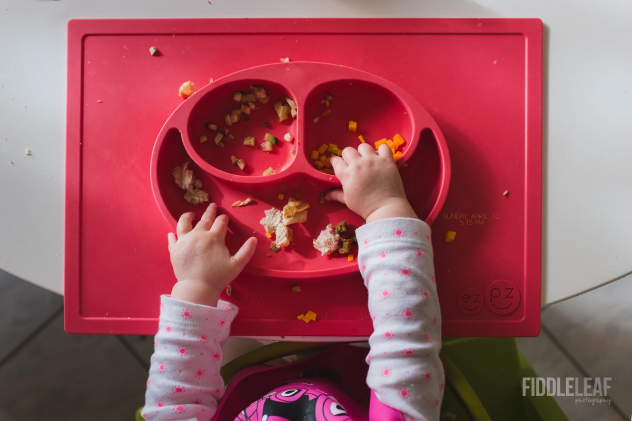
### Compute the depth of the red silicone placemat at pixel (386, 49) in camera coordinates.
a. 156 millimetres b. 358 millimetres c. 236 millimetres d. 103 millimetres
b

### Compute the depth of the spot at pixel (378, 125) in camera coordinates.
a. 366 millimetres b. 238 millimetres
a

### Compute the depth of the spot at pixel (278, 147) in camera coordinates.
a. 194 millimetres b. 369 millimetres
b

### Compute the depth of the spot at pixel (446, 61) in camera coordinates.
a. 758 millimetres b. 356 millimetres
b

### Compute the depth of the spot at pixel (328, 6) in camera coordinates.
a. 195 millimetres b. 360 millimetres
b

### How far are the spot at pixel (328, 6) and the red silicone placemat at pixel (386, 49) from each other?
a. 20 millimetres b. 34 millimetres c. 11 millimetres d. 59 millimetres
d

